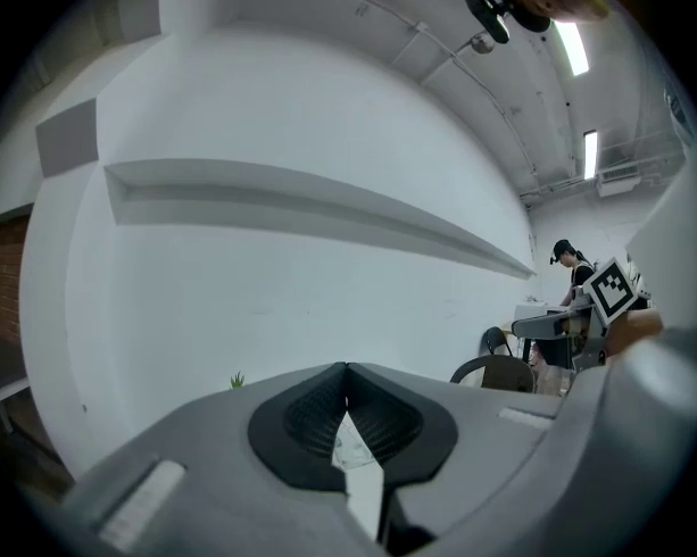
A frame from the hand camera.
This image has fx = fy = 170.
1. Pixel (306, 326) to pixel (496, 348), how far?
Options: 98.8 centimeters | 169.0 centimeters
169.0 centimeters
2. Distance of pixel (306, 326) from the lens?
Options: 61.2 centimeters | 31.0 centimeters
61.2 centimeters
3. Which is nearest the camera out of pixel (496, 348) and pixel (262, 172)?
Options: pixel (496, 348) | pixel (262, 172)
pixel (262, 172)
4. Of pixel (349, 241) and pixel (289, 276), which one is farther from the camera?
Options: pixel (289, 276) | pixel (349, 241)
pixel (349, 241)
5. Tell me the distance from the camera to pixel (494, 319).
Options: 297.0 centimeters | 69.5 centimeters | 143.6 centimeters
143.6 centimeters
6. Can you tell how far pixel (247, 304) is from the camera?
Options: 25.9 centimeters | 12.7 centimeters | 52.9 centimeters
52.9 centimeters
